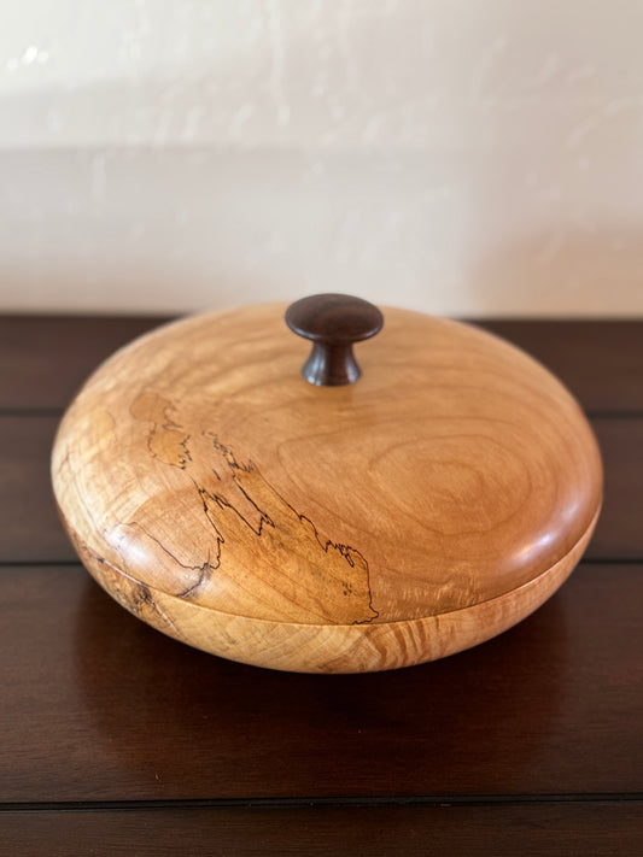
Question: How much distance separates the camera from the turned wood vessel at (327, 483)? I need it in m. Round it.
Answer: 0.56 meters

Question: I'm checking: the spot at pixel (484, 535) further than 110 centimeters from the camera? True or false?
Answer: false

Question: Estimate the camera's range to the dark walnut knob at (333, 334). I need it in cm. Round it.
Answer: 59 centimeters

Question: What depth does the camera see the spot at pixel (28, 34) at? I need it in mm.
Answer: 779 millimeters

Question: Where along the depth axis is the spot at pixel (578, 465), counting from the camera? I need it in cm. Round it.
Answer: 60 centimeters

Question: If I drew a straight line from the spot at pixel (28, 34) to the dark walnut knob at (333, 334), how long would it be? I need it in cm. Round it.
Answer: 32 centimeters

